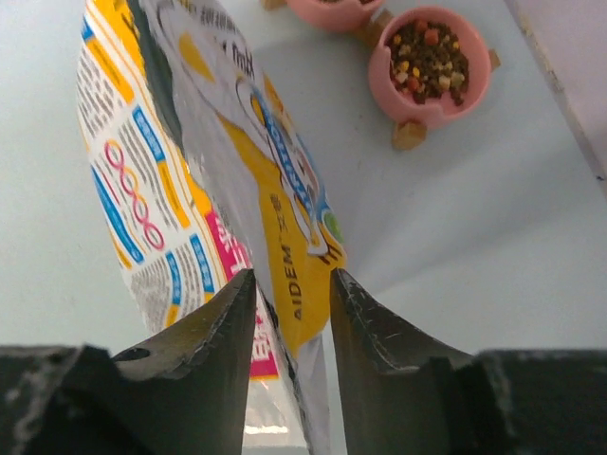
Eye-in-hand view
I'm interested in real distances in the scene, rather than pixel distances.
From pixel column 172, row 426, how far is pixel column 547, row 245?
Answer: It comes to 54.2cm.
From pixel column 263, row 347, how far is pixel column 100, row 289?
Answer: It comes to 29.8cm.
From pixel column 432, row 211, how far is pixel column 144, row 128?
Answer: It comes to 34.3cm.
Is pixel column 432, row 211 farther from the camera than pixel column 144, row 128, or is it the other way around?
Answer: Pixel column 432, row 211 is the farther one.
